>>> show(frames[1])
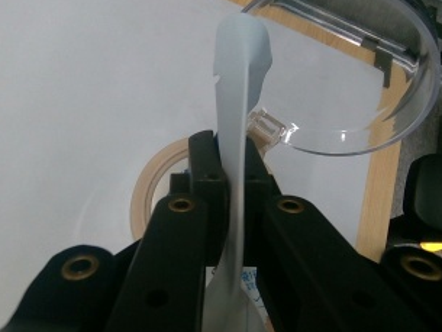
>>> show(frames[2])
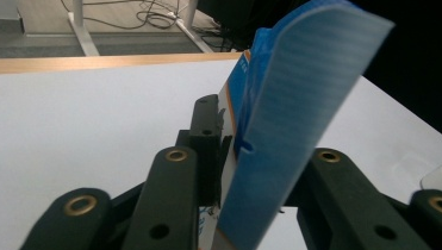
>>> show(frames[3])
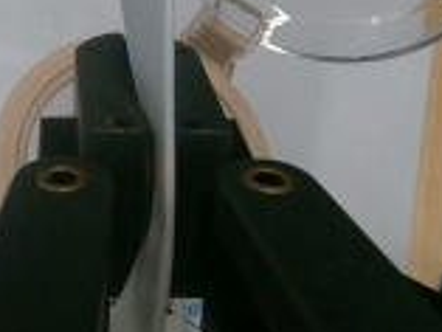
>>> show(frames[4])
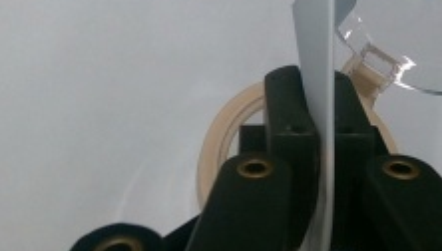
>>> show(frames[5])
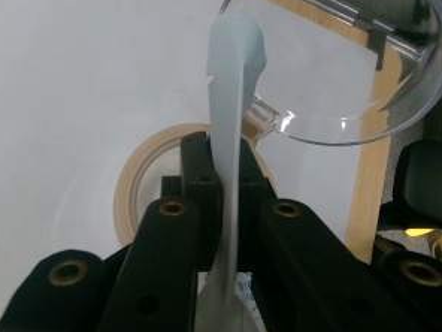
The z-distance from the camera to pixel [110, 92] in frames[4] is 26.7 centimeters.
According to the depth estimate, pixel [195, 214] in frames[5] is 7.7 centimeters from the camera.
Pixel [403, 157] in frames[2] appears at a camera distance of 40.0 centimeters.
